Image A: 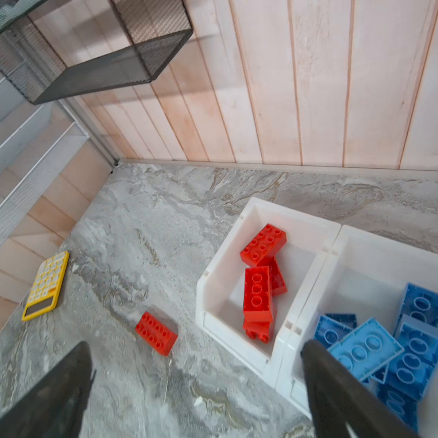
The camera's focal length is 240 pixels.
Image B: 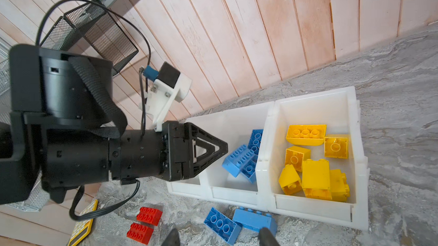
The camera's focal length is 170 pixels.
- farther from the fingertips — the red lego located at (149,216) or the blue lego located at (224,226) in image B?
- the red lego
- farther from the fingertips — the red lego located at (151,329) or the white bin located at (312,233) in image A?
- the red lego
